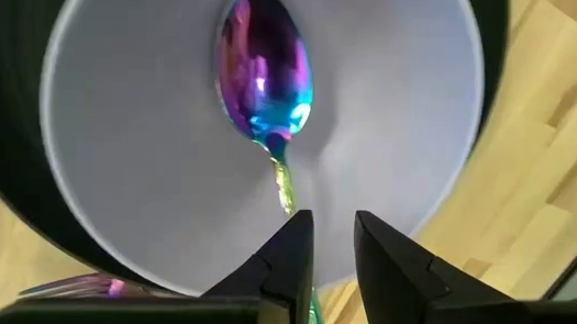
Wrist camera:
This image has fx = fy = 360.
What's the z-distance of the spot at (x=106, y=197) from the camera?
0.178 meters
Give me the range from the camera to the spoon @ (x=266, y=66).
0.163 meters
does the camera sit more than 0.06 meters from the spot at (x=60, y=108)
Yes
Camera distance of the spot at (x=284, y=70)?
0.166 meters
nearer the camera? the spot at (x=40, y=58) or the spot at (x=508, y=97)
The spot at (x=40, y=58)
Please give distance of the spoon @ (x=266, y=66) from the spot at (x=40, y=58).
0.100 meters
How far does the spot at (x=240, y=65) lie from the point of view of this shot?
0.164 meters
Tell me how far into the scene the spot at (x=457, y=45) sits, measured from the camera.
0.166 meters
